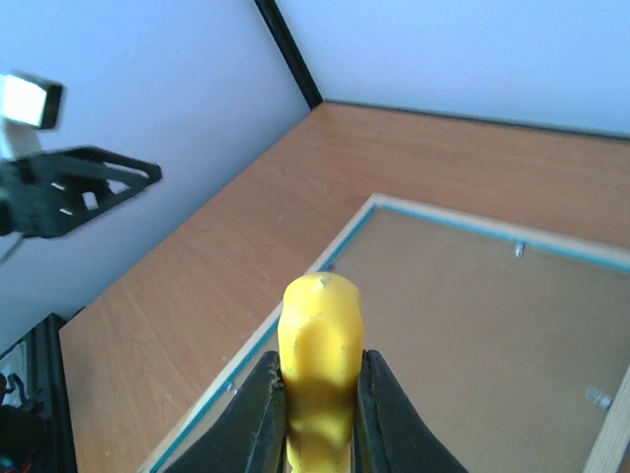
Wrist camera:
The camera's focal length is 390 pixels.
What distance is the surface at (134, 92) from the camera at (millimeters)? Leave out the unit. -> 710
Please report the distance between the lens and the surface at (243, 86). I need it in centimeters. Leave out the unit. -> 82
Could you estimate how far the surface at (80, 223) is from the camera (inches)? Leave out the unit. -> 13
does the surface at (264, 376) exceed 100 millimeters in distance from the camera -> nope
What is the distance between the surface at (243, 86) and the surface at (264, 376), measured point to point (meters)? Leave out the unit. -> 0.83
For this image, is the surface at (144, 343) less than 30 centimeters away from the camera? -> nope
